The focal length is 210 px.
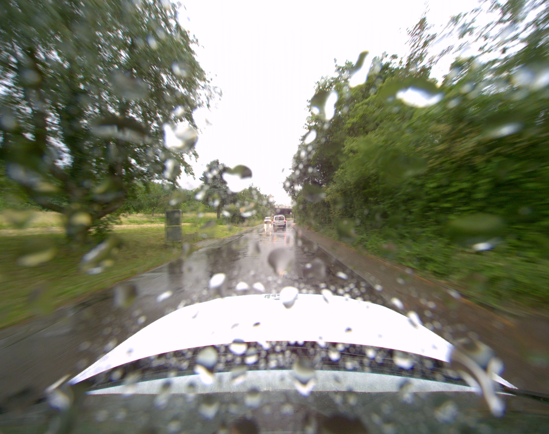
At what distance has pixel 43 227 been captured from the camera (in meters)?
17.0

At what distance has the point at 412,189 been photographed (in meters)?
5.63

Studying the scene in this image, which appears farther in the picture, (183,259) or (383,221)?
(183,259)

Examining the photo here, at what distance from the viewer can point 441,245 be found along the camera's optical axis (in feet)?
14.8

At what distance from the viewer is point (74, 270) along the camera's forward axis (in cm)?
589

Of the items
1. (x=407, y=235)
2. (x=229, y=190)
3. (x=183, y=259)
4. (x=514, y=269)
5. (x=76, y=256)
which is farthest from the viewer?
(x=229, y=190)

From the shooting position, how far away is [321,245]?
32.7 feet

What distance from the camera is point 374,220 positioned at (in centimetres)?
846

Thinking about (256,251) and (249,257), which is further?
(256,251)

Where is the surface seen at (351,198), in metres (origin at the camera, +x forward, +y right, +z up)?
(10.05, 3.59, 0.85)

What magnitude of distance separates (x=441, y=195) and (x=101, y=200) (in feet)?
37.6

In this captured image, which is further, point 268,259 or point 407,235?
point 268,259

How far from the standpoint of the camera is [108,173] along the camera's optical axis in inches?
395

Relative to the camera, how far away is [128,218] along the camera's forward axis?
1108 centimetres

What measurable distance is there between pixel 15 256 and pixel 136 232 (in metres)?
7.60

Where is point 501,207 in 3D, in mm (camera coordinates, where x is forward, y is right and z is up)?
(3709, 4020, 139)

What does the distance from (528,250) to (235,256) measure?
303 inches

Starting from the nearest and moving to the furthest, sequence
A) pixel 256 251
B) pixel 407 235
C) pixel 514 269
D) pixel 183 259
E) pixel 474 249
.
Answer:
pixel 514 269 < pixel 474 249 < pixel 407 235 < pixel 256 251 < pixel 183 259

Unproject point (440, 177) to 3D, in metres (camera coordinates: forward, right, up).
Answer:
(4.65, 3.66, 0.86)

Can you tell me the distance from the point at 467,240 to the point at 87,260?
10.6 metres

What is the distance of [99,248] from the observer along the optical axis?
7.79 metres

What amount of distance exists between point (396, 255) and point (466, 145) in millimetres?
3046

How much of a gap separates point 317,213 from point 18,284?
16.5 metres
